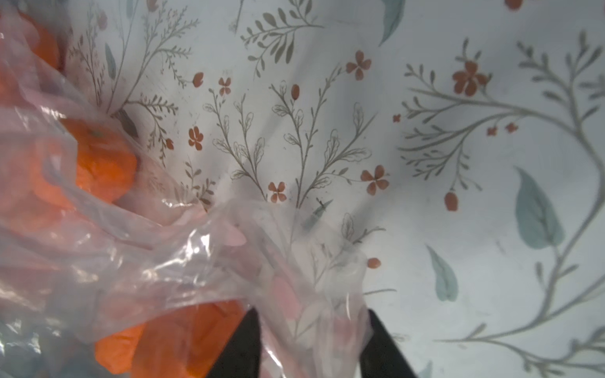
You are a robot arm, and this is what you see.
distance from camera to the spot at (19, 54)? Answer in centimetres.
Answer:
21.3 centimetres
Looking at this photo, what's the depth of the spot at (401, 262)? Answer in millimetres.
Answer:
135 millimetres
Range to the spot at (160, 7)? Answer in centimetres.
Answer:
19.9 centimetres
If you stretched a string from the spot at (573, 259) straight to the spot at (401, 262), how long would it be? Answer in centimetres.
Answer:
6.6 centimetres
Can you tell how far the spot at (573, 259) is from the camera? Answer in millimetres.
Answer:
100 millimetres
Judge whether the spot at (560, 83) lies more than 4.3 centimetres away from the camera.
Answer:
Yes
